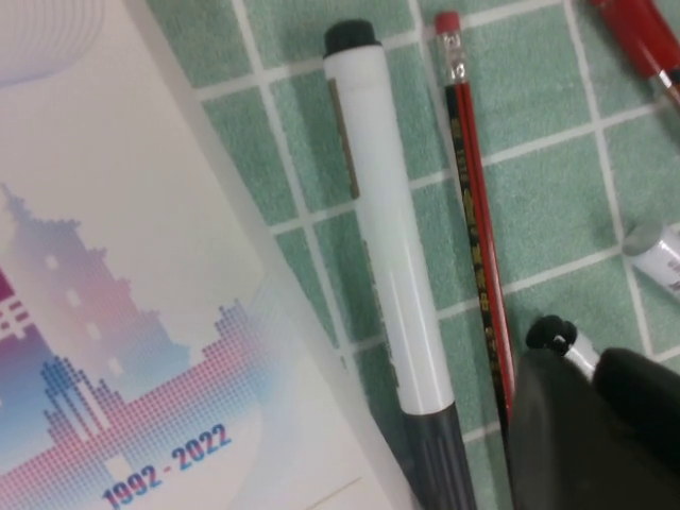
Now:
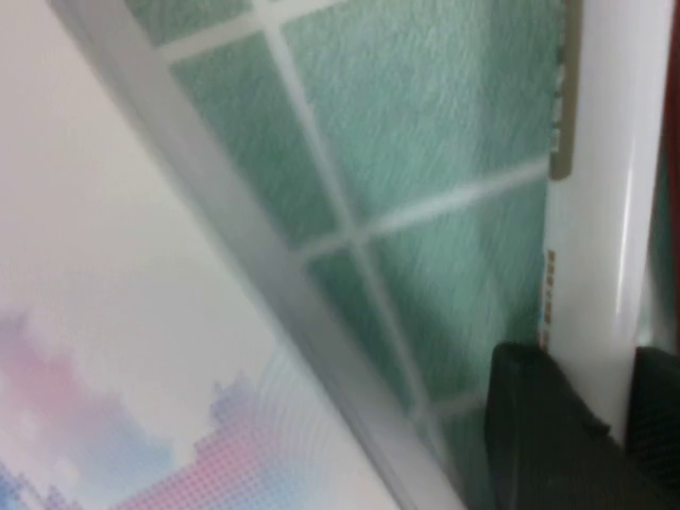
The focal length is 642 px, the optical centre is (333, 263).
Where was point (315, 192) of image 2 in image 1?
[285, 188]
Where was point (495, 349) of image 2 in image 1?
moved
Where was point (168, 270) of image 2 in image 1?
[201, 223]
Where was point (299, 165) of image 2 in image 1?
[276, 170]
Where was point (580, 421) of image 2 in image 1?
on the gripper
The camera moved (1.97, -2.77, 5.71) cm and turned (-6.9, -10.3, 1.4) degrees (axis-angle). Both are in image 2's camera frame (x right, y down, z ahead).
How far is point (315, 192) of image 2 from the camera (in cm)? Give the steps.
Same point in image 1: (285, 188)
Lens distortion: small
With the camera's turn undone = (285, 188) rotated by (6.9, 10.3, -1.4) degrees = (398, 107)
Disparity in y = 107 - 192 = -85 px
Pixels from centre = 107 - 263 = -156 px
Depth = (focal length * move down - pixels from centre * move ahead) / disparity = (642 * (-2.77) - (-156) * 5.71) / (-85) = (-1778.34 - (-890.76)) / (-85) = -887.58 / (-85) = 10.4 cm
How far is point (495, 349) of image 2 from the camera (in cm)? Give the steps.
Same point in image 1: it moved, so can't triangulate
Depth ~ 11.4 cm
